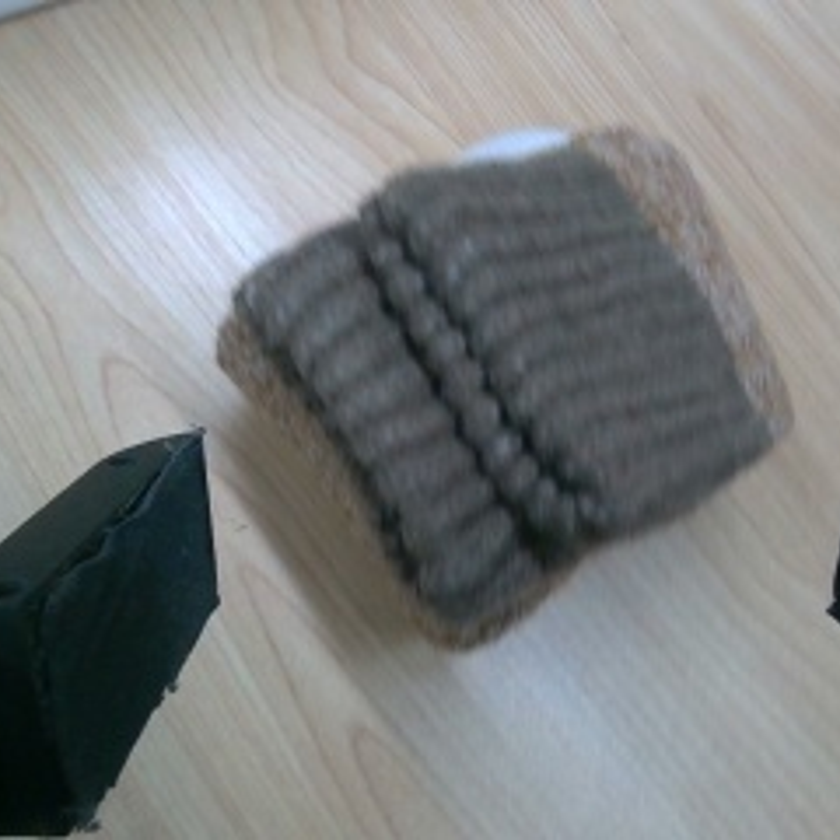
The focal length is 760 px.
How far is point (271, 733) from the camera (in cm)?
18.7
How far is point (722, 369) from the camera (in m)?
0.17
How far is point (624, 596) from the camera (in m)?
0.22
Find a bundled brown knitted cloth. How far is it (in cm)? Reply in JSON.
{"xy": [491, 330], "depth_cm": 14.2}
